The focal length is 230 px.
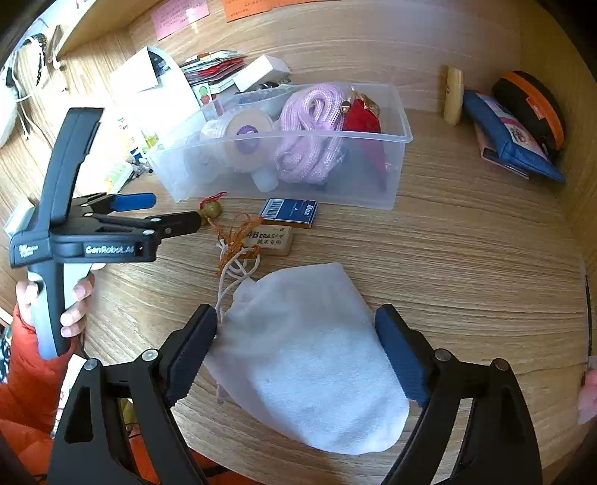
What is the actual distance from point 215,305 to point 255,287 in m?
0.058

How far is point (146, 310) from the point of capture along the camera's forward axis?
0.170 metres

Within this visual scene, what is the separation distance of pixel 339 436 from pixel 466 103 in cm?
41.4

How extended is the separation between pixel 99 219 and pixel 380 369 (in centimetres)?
18.8

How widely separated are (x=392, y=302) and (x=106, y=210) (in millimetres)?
263

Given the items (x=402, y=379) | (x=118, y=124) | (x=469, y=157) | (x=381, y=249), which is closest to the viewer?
(x=402, y=379)

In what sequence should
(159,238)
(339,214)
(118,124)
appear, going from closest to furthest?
(159,238) → (339,214) → (118,124)

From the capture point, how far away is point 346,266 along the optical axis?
0.535 feet

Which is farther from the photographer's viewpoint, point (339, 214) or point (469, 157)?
point (469, 157)

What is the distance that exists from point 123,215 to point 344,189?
12.72 inches

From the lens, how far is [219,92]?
0.293m

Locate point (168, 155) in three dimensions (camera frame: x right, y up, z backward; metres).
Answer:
(-0.131, 0.095, -0.197)

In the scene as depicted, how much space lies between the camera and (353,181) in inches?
6.84

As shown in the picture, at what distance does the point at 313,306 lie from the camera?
4.38 inches

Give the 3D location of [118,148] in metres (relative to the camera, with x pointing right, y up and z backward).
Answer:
(-0.387, 0.218, -0.356)

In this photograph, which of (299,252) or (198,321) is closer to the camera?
(198,321)

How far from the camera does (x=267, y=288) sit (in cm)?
12.1

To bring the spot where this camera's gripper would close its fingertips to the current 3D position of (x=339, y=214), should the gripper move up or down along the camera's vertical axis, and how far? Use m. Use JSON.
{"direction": "up", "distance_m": 0.066}

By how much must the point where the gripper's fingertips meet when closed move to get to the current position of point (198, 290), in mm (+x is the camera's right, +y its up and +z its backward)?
(-80, 2, -45)

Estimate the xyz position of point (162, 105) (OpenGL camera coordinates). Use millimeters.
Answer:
(-234, 252, -300)

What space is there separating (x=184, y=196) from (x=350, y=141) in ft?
0.677

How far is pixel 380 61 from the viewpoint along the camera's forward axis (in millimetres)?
268

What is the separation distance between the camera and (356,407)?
7.9 centimetres

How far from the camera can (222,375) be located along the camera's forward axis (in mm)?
95

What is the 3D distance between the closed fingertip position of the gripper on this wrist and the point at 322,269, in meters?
0.028

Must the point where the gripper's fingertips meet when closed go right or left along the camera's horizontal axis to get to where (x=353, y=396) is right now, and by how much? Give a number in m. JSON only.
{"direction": "right", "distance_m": 0.024}

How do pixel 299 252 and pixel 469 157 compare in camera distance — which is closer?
pixel 299 252
